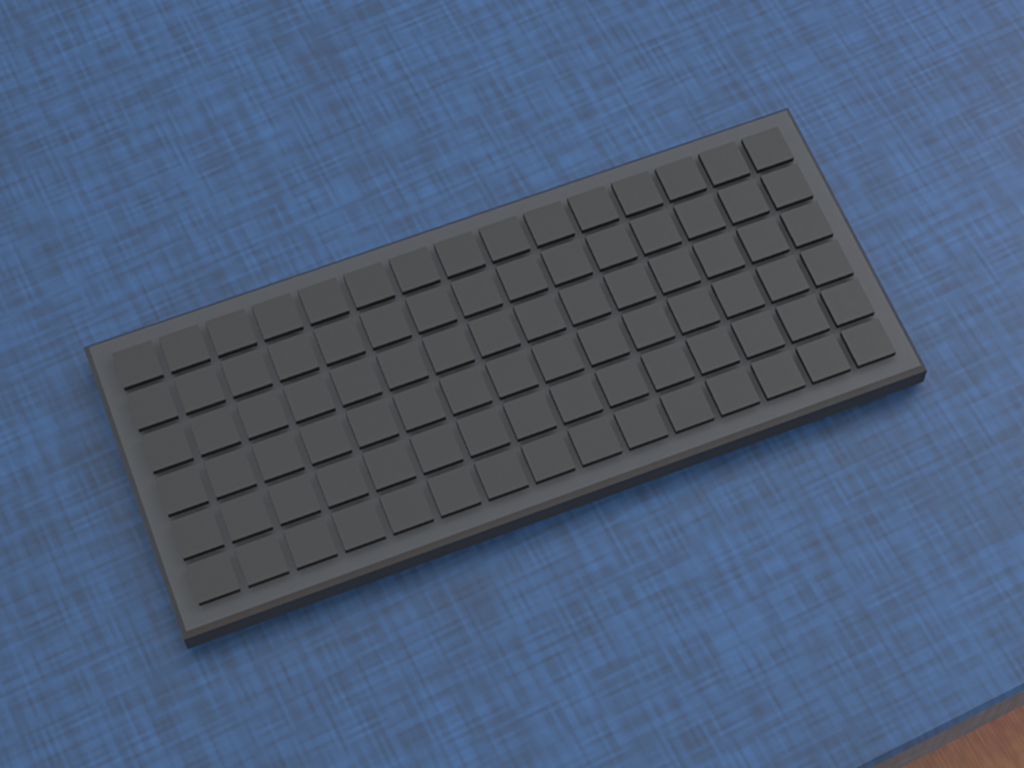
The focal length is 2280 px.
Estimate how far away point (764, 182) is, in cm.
91.3
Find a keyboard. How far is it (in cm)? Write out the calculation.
Position in the image: (495, 373)
Edge pixels: (135, 498), (855, 236)
Apparent size = sqrt((855 - 135)^2 + (498 - 236)^2) = 766 px
True size ≈ 30.0 cm
Distance = focal length * true size / apparent size = 2280 * 30.0 / 766 = 89.3 cm
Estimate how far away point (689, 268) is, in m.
0.896
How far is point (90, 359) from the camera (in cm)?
88.6
